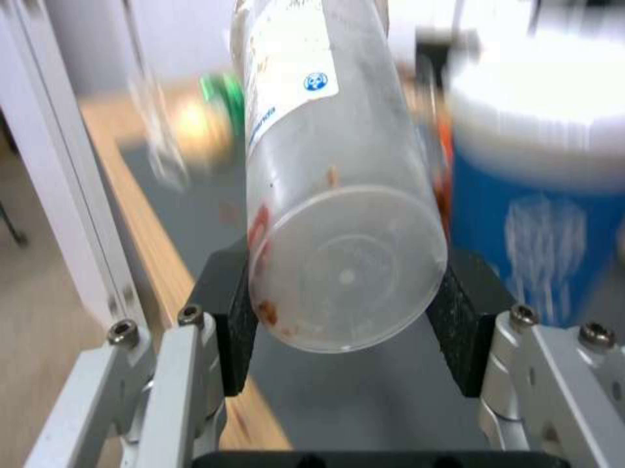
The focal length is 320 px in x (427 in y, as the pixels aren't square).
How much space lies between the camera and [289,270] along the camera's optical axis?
9.8 cm

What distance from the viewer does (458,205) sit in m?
0.16

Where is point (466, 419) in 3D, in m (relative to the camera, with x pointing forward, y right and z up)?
(0.173, 0.083, -0.077)

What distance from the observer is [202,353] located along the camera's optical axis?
0.259ft

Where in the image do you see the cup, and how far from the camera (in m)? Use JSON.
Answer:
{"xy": [338, 195], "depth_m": 0.087}

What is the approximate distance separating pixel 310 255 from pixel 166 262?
0.747 feet

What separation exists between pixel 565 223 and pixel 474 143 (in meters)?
0.04

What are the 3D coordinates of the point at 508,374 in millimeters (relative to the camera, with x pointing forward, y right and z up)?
(86, 53, -29)

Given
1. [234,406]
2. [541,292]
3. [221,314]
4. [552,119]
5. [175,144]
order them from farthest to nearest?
1. [175,144]
2. [234,406]
3. [541,292]
4. [552,119]
5. [221,314]

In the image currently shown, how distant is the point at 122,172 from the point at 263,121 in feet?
1.29

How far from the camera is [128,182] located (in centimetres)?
39.9

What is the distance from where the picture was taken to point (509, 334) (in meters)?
0.08

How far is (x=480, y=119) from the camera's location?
0.418 feet

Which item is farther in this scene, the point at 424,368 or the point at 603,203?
the point at 424,368

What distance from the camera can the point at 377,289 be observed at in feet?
0.34

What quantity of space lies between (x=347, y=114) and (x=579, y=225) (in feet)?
0.33

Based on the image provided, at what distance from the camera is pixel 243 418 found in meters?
0.18

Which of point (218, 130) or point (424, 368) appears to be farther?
point (218, 130)
